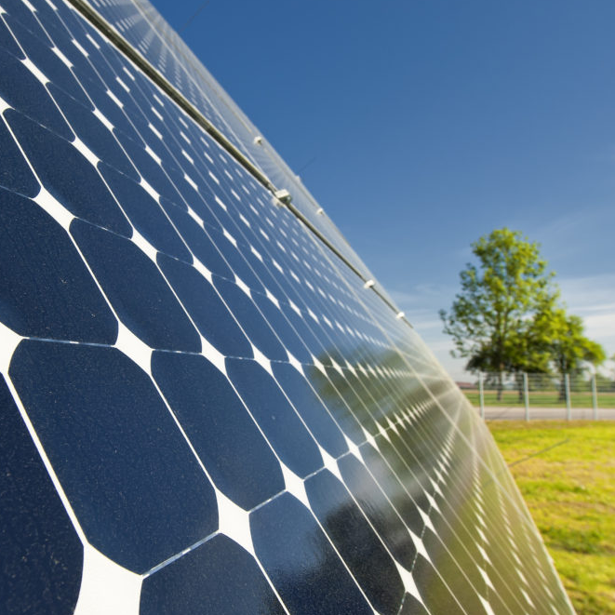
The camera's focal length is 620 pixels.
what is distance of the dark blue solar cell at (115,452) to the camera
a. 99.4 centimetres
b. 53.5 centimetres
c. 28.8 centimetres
c. 28.8 centimetres

